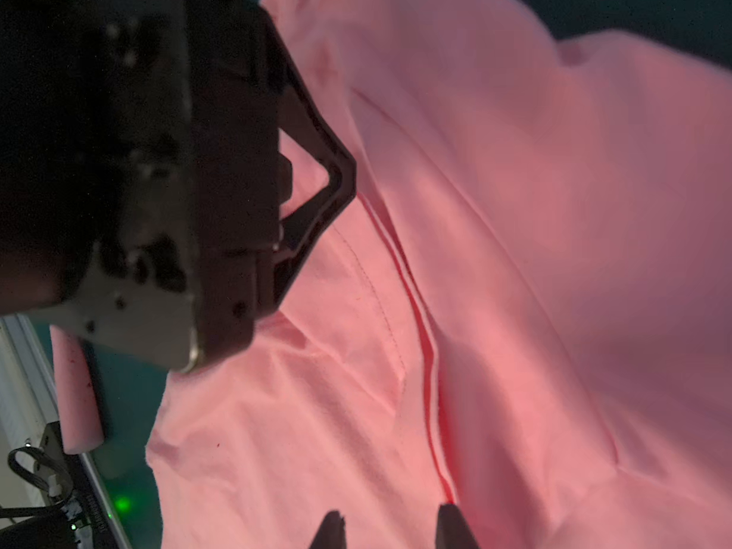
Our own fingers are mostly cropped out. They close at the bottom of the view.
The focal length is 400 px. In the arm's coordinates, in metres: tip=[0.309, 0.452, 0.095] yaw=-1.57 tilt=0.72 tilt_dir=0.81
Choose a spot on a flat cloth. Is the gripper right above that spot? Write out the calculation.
Flat cloth: pixel (613, 283)
Spot straight below the gripper: (470, 453)
Error right in the picture ≈ 0.047 m
Error up in the picture ≈ 0.058 m
Picture right, in the arm's axes = (cos(yaw), sin(yaw)) = (cos(-1.57), sin(-1.57)) = (0.001, -1.000)
Picture up, in the arm's axes = (-sin(yaw), cos(yaw)) = (1.000, 0.001)
Move = error right × picture right + error up × picture up = 0.047 × (0.001, -1.000) + 0.058 × (1.000, 0.001) = (0.058, -0.047) m
New position = tip + move = (0.309, 0.452) + (0.058, -0.047) = (0.367, 0.405) m
Length of the move = √(0.058² + (-0.047)²) = 0.075 m
Lined up (within 0.02 m)? 0.075 ≥ 0.02, so no
